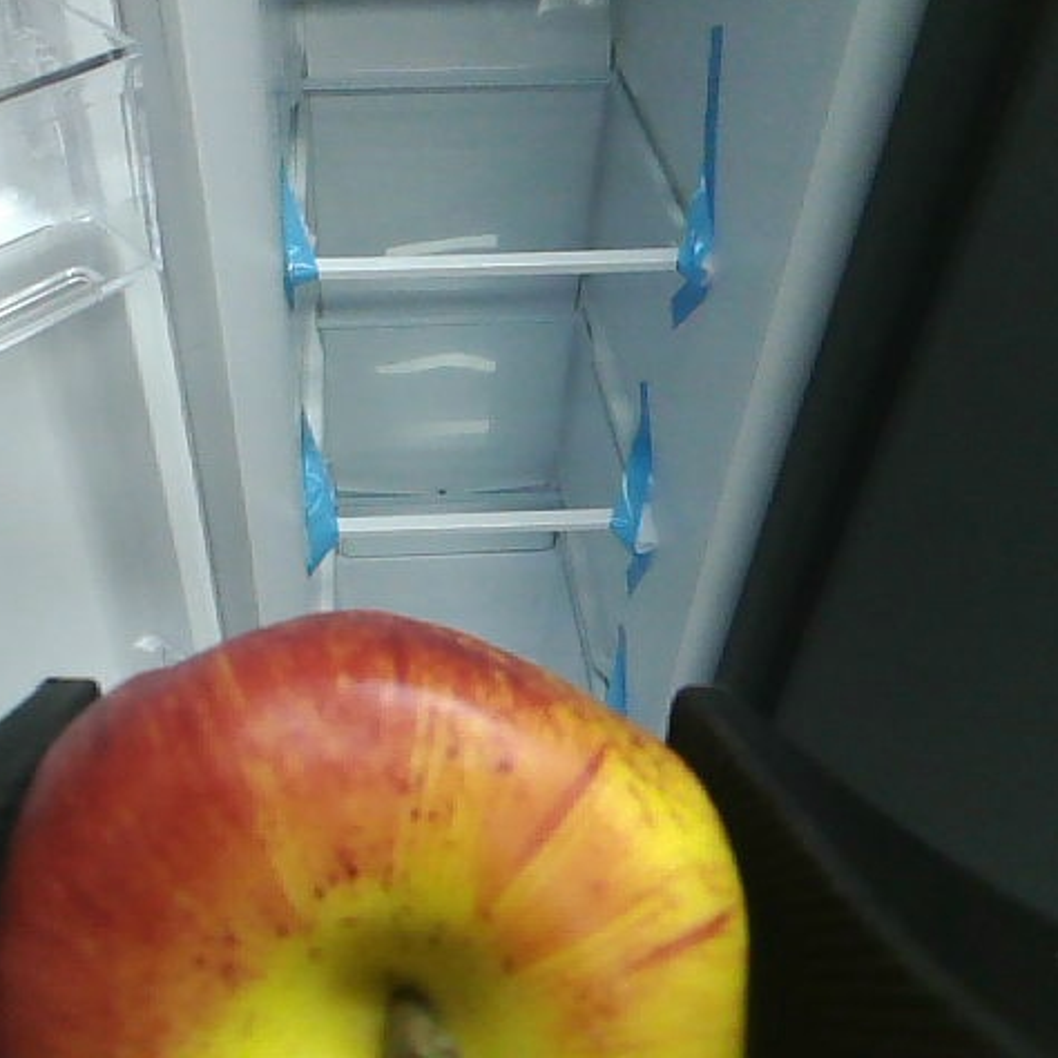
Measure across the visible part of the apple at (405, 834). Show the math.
Physical span ≈ 6.0 cm
Endpoints: (16, 834), (724, 834)
Apparent span = 724 - 16 = 708 px
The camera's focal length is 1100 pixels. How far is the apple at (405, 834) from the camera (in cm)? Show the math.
Depth = focal length × physical span / apparent span = 1100 × 6.0 / 708 = 9.3 cm
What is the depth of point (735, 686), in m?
0.846
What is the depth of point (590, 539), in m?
1.200
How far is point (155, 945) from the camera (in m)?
0.084
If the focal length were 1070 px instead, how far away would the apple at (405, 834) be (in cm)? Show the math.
Depth = focal length × physical span / apparent span = 1070 × 6.0 / 708 = 9.1 cm
